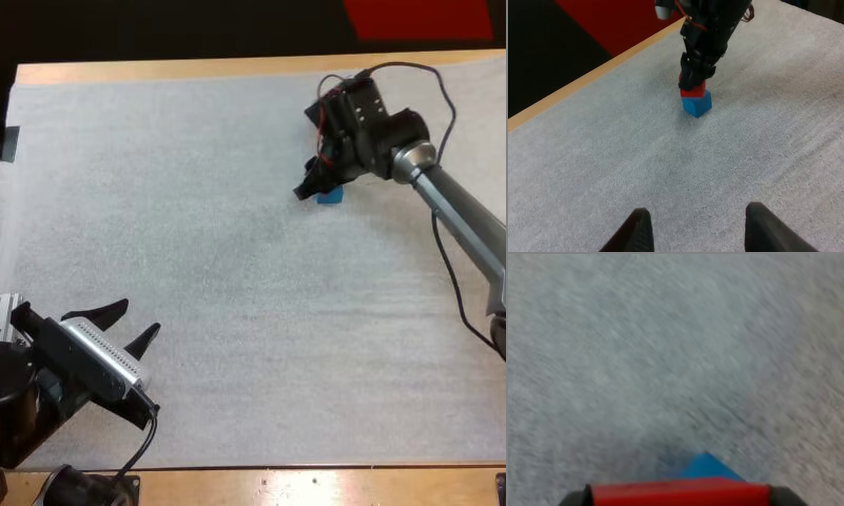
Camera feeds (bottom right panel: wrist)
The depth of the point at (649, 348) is 0.210 meters.
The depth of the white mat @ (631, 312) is 0.212 meters.
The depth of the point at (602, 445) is 0.202 meters.
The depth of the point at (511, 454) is 0.199 meters.
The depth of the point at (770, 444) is 0.207 meters.
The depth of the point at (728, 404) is 0.209 meters.
